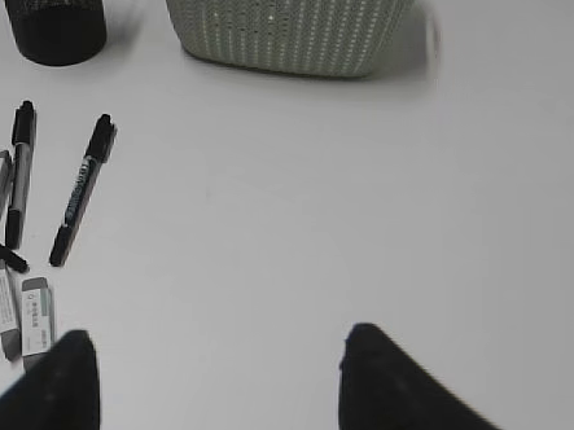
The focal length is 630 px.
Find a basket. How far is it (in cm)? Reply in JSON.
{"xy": [285, 16], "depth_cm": 45.6}
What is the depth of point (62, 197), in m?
0.423
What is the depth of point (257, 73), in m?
0.504
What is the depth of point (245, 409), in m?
0.336
